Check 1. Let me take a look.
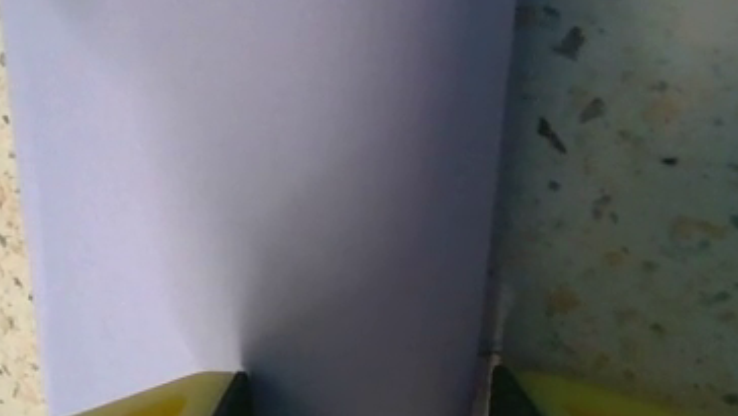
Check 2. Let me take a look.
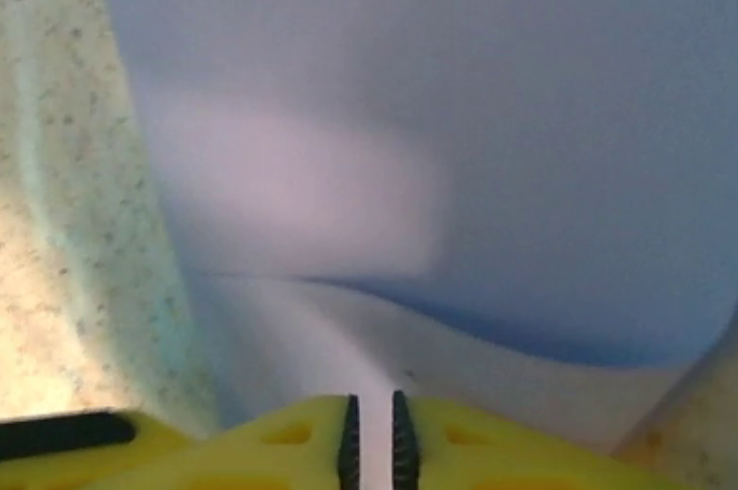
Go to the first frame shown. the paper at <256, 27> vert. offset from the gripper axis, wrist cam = up by 0.042 metres
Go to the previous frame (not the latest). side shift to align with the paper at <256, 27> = left by 0.013 metres
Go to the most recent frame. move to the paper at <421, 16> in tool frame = right by 0.005 metres, up by 0.048 metres and forward by 0.018 metres
